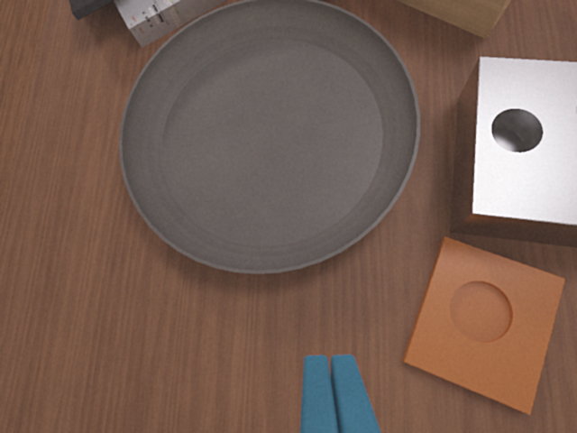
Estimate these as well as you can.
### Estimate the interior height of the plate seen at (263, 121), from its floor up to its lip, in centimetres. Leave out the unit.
2.1

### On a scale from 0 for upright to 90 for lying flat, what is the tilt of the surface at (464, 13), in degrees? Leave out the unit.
0

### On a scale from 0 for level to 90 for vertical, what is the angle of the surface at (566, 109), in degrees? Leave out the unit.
0

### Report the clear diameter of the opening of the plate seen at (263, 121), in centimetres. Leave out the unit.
20.1

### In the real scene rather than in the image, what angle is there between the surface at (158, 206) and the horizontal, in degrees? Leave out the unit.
43

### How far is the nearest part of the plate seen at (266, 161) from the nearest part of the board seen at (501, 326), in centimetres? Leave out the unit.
4.1

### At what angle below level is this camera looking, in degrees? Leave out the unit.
73

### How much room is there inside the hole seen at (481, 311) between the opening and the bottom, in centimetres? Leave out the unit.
0.4

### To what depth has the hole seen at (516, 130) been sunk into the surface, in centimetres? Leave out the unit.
2.5

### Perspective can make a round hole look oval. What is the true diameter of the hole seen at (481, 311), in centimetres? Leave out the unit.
3.6

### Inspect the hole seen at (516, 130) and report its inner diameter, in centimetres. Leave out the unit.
2.8

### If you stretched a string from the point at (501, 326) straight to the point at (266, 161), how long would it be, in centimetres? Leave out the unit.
18.4

